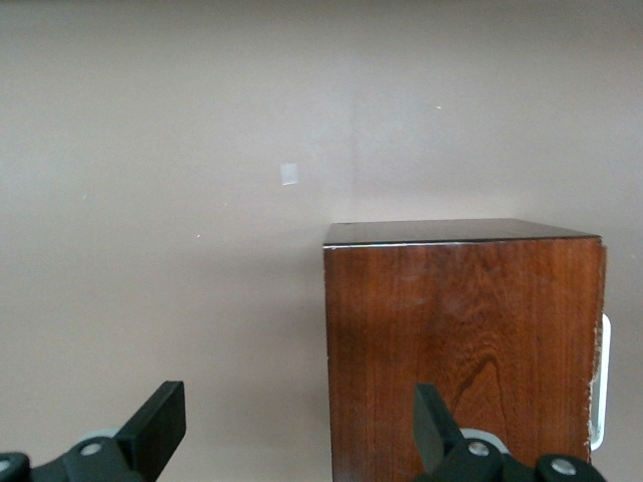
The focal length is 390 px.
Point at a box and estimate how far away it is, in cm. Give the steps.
Pixel: (463, 331)
Endpoints: (327, 353), (599, 347)
Span in pixels = √((599 − 327)² + (353 − 347)²) = 272 px
Physical span ≈ 25.8 cm
Depth = focal length × physical span ÷ span in pixels = 390 × 25.8 ÷ 272 = 37.0 cm
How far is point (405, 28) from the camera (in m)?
0.523
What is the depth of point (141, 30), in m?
0.541
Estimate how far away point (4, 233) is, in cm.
59.7
